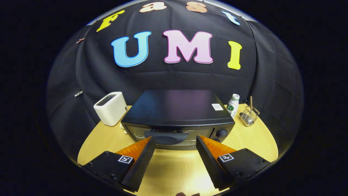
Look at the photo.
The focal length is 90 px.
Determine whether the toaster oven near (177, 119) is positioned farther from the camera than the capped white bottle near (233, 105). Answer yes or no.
no
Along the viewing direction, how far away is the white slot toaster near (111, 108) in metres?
0.38 m
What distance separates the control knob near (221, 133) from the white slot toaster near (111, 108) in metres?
0.50 m
